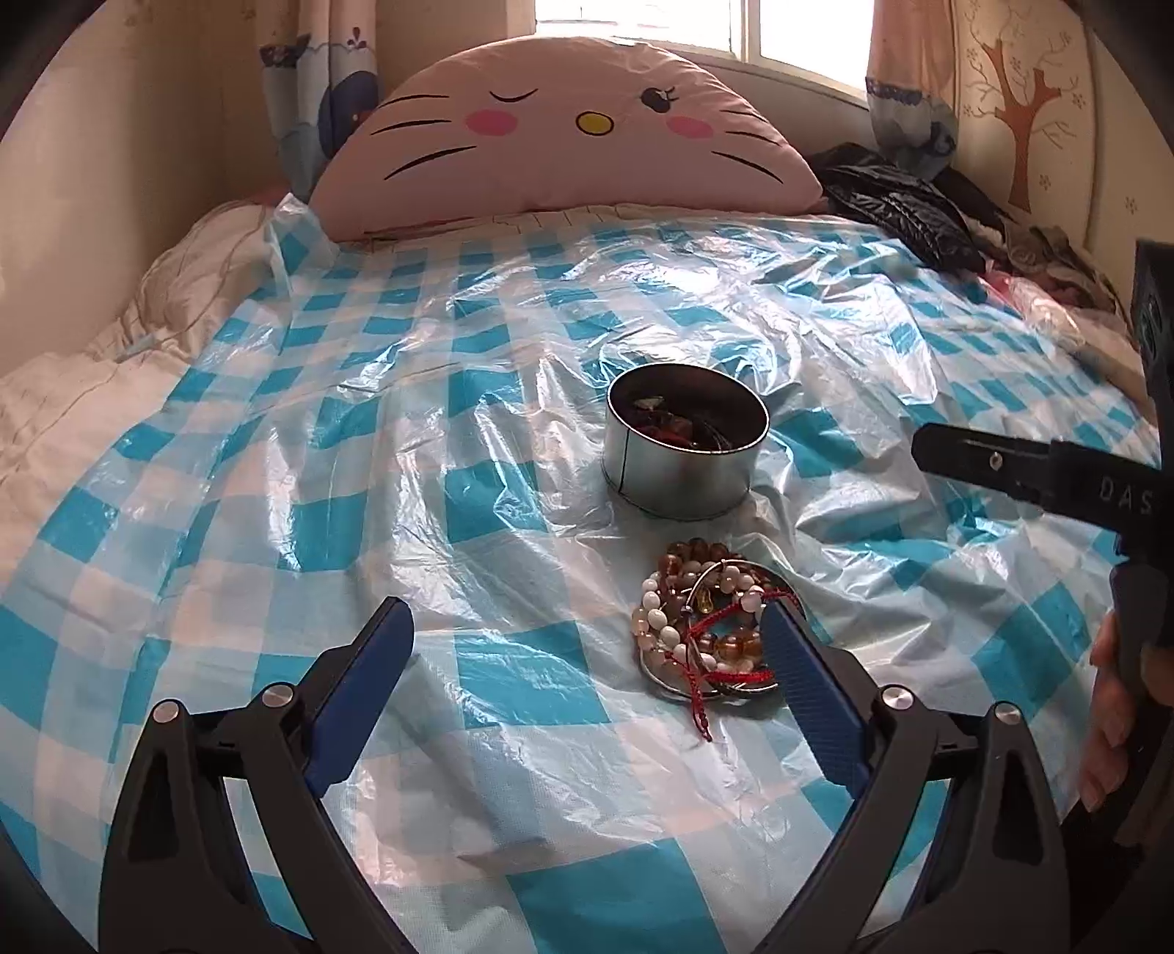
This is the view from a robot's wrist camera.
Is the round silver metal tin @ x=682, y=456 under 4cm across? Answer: Nope.
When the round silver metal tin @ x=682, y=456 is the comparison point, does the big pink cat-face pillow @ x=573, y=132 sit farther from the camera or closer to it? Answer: Farther.
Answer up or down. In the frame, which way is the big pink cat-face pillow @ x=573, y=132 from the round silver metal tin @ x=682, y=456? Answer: Up.
